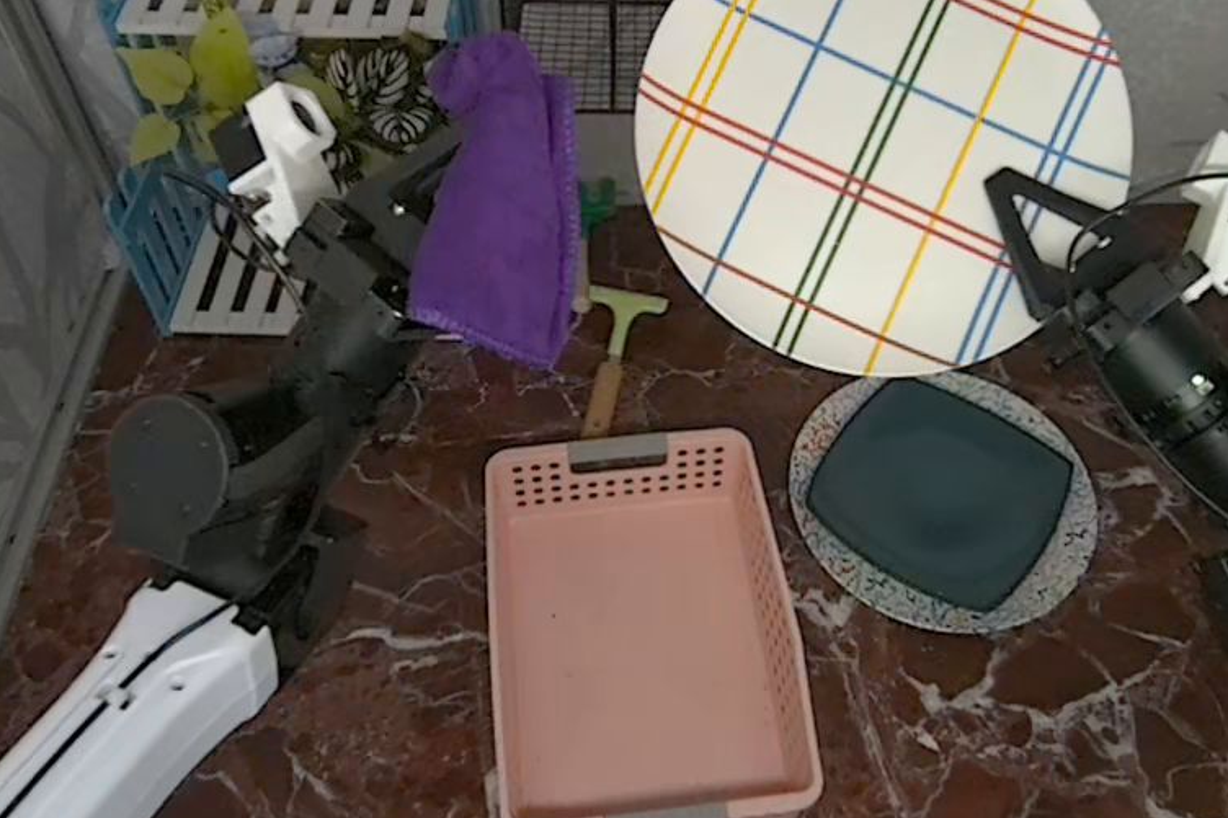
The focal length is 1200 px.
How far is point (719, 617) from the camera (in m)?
0.92
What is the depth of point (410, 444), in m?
1.05
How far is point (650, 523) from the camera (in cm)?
99.6
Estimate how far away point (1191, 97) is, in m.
1.18
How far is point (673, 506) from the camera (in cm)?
99.3
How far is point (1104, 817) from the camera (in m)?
0.85
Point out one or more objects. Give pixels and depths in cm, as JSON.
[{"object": "plaid striped white plate", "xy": [838, 92], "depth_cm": 62.4}, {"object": "purple cloth", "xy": [497, 252], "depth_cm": 51.0}, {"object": "colourful squiggle round plate", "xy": [928, 502], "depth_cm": 97.5}, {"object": "dark green square plate", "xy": [939, 493], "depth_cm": 97.8}, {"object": "pink perforated plastic basket", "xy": [649, 680], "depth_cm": 89.7}, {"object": "green toy hoe", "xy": [609, 377], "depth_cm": 106.4}]
